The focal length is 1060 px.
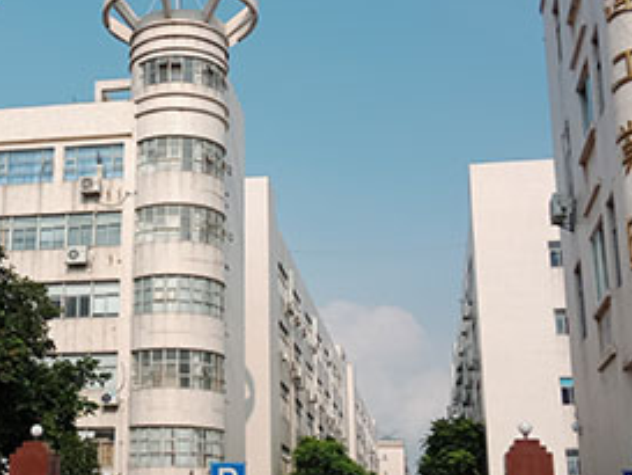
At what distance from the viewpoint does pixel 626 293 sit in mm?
20310

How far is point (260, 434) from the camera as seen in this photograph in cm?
6124

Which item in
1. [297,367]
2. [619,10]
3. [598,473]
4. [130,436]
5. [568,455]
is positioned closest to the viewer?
[619,10]

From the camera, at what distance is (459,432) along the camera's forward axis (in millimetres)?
63379

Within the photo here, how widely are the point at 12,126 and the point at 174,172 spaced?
30.4ft

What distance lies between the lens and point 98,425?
4850 cm

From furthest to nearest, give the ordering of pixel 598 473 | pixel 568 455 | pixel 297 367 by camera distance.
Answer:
pixel 297 367 → pixel 568 455 → pixel 598 473

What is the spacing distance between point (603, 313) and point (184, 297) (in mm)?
28964

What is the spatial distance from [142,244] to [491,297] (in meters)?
23.3

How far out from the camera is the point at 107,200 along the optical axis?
167 feet

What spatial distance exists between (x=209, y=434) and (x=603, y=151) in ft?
100

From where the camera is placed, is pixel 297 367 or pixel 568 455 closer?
pixel 568 455

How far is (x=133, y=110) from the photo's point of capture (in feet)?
169

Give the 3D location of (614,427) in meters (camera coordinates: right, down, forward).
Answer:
(5.79, 3.73, 21.72)

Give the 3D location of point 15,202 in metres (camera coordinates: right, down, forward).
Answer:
(-15.00, -1.73, 51.53)

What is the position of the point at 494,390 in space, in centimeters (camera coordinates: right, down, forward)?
(990, 862, 6157)

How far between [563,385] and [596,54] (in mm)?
40242

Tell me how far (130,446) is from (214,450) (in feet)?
12.7

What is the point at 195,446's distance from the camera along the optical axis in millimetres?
48241

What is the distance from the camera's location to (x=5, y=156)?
5235 centimetres

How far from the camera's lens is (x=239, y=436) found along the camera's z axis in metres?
55.9

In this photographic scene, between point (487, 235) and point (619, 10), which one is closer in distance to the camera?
point (619, 10)

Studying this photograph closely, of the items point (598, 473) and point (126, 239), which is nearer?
point (598, 473)
